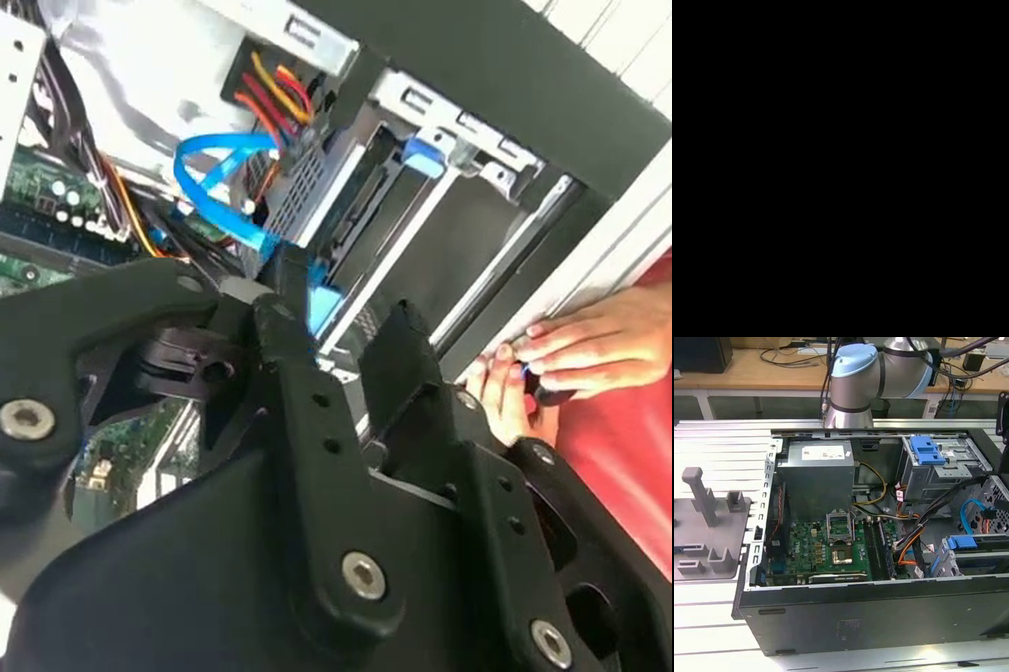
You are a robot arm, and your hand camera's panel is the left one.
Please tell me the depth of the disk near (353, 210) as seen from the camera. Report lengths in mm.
About 237 mm.

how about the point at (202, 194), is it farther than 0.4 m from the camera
Nope.

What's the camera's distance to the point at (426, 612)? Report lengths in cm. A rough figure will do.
About 7 cm.

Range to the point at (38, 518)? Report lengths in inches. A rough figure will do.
About 3 in.

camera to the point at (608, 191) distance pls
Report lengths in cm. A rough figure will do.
About 23 cm.

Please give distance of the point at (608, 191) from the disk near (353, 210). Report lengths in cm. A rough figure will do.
About 11 cm.

